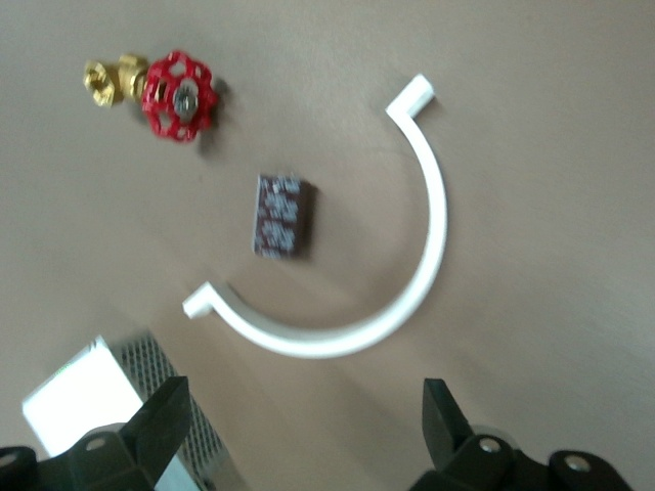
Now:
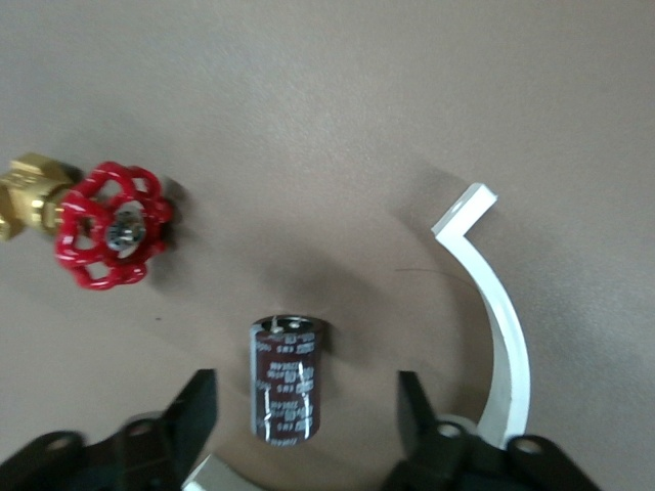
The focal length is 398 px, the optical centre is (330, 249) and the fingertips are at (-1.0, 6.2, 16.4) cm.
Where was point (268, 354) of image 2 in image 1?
[267, 188]
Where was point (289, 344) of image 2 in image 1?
[280, 181]
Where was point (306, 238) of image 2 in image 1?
[307, 122]
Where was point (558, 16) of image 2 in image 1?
out of view
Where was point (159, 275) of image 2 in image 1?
[204, 146]
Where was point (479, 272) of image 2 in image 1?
[417, 143]
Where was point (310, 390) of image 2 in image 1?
[294, 222]
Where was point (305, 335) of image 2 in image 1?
[294, 180]
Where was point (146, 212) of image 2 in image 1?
[200, 92]
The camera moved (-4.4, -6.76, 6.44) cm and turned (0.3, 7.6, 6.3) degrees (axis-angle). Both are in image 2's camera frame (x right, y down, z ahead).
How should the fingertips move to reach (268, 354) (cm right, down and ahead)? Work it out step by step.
Match in image 1: (267, 188)
Lens distortion: small
Corrected for the turn = (267, 188) rotated by (-0.3, -7.6, -6.3) degrees = (205, 199)
Parallax in y = 199 - 354 = -155 px
Pixels from centre = 199 - 249 = -50 px
Depth = (focal length * move down - pixels from centre * move ahead) / parallax = (398 * (-6.76) - (-50) * 6.44) / (-155) = (-2690.48 - (-322)) / (-155) = -2368.48 / (-155) = 15.3 cm
Right of the camera = (x - centre x) * depth / focal length = (268 - 330) * 15.3 / 398 = -2.4 cm
Down from the camera = (y - centre y) * depth / focal length = (354 - 249) * 15.3 / 398 = 4.0 cm
Offset = (right, down, depth) - fingertips = (-2.4, 4.0, 15.3) - (-1.0, 6.2, 16.4) = (-1.4, -2.2, -1.1) cm
Between the fingers? no
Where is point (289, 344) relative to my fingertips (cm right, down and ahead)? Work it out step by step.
Match in image 1: (280, 181)
Lens distortion: small
Corrected for the turn = (280, 181) rotated by (-0.3, -7.6, -6.3) degrees = (218, 190)
Parallax in y = 190 - 344 = -154 px
Pixels from centre = 190 - 249 = -59 px
Depth = (focal length * move down - pixels from centre * move ahead) / parallax = (398 * (-6.76) - (-59) * 6.44) / (-154) = (-2690.48 - (-379.96)) / (-154) = -2310.52 / (-154) = 15.0 cm
Right of the camera = (x - centre x) * depth / focal length = (289 - 330) * 15.0 / 398 = -1.5 cm
Down from the camera = (y - centre y) * depth / focal length = (344 - 249) * 15.0 / 398 = 3.6 cm
Offset = (right, down, depth) - fingertips = (-1.5, 3.6, 15.0) - (-1.0, 6.2, 16.4) = (-0.5, -2.6, -1.4) cm
Between the fingers? no
